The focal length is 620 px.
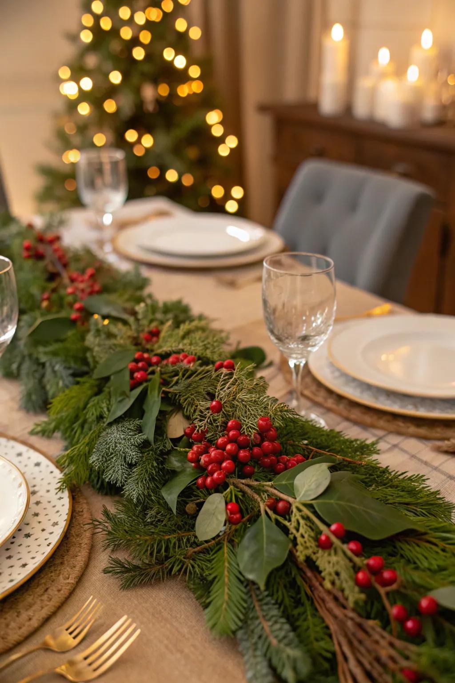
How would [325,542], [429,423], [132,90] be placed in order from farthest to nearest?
[132,90], [429,423], [325,542]

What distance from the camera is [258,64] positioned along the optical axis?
3.24 meters

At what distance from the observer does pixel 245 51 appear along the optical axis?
3.19 m

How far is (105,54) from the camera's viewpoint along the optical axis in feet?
8.82

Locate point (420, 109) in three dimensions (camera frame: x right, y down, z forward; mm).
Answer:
(687, -824, 2207)

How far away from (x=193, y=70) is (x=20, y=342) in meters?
2.39

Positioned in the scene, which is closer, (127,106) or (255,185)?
(127,106)

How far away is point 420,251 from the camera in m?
2.13

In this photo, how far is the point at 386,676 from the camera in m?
0.39

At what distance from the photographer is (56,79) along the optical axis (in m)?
3.07

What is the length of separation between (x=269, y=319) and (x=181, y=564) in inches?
11.4

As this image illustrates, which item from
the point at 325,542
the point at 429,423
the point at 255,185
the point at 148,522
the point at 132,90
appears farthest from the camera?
the point at 255,185

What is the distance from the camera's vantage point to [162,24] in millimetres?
2730

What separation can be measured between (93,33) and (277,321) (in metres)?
2.50

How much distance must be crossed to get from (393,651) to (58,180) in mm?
2924

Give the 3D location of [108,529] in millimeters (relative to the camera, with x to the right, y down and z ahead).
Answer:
(-107, 168, 555)

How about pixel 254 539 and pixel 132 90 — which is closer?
pixel 254 539

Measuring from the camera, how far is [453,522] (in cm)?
56

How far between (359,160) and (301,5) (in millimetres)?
1140

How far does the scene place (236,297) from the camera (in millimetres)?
1124

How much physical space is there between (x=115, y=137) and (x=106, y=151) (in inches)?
9.2

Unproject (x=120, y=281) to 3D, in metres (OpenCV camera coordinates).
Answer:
(-0.18, -0.10, 1.02)

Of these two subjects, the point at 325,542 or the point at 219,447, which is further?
the point at 219,447
